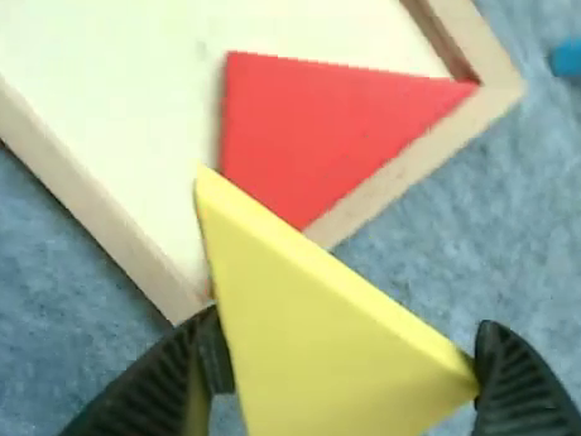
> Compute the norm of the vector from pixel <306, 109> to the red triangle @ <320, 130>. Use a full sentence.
The straight-line distance between pixel <306, 109> and the red triangle @ <320, 130> is 0.007 meters.
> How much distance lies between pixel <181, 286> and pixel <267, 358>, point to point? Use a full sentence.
The real-world distance between pixel <181, 286> and pixel <267, 358> is approximately 0.062 meters.
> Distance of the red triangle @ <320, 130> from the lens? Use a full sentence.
The red triangle @ <320, 130> sits 0.153 meters from the camera.
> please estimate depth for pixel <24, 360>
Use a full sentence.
The depth of pixel <24, 360> is 0.175 meters.
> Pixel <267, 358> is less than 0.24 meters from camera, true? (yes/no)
Yes
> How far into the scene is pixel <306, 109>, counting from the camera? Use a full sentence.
Pixel <306, 109> sits 0.152 meters from the camera.
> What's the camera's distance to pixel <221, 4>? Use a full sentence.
The z-distance from the camera to pixel <221, 4> is 0.152 meters.
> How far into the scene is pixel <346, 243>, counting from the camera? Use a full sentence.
The estimated depth of pixel <346, 243> from the camera is 0.170 meters.
